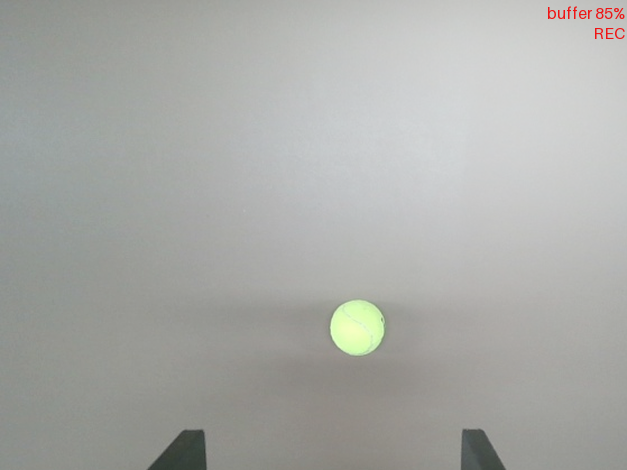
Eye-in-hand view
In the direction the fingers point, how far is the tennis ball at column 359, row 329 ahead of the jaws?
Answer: 29.4 cm
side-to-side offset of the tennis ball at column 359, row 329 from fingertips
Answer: right by 0.7 cm
